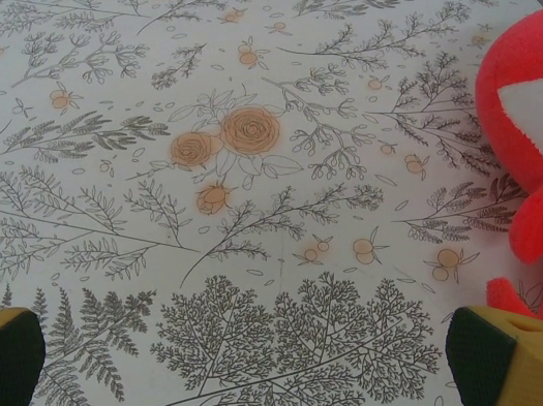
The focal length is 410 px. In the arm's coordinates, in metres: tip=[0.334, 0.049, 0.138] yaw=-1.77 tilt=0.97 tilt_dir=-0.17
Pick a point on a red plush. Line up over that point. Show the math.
Red plush: at (537, 150)
Spot straight below the gripper: (256, 371)
Error right in the picture ≈ 0.142 m
Error up in the picture ≈ 0.095 m
Picture right, in the arm's axes = (cos(yaw), sin(yaw)) = (cos(-1.77), sin(-1.77)) = (-0.198, -0.980)
Picture up, in the arm's axes = (-sin(yaw), cos(yaw)) = (0.980, -0.198)
Move = error right × picture right + error up × picture up = 0.142 × (-0.198, -0.980) + 0.095 × (0.980, -0.198) = (0.065, -0.158) m
New position = tip + move = (0.334, 0.049) + (0.065, -0.158) = (0.399, -0.109) m
Length of the move = √(0.065² + (-0.158)²) = 0.171 m
Already lined up (within 0.02 m)? 0.171 ≥ 0.02, so no
